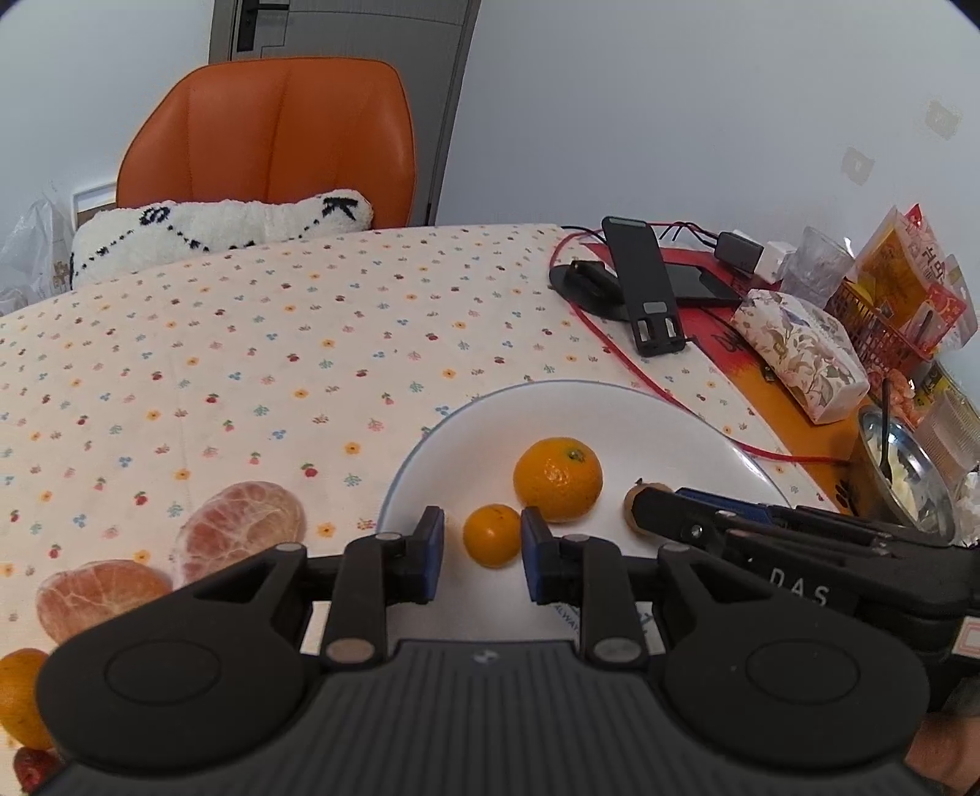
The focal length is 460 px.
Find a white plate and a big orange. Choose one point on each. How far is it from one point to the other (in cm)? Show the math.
White plate: at (460, 468), depth ≈ 19.0 cm
Big orange: at (559, 474), depth ≈ 18.8 cm
Gap in the image plane ≈ 4.1 cm
Depth gap = 19.0 − 18.8 = 0.2 cm
Distance = √(gap in the image plane² + depth gap²) = √(4.1² + 0.2²) = 4.1 cm
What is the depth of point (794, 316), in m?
0.351
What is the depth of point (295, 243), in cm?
35.9
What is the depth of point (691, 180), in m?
0.785
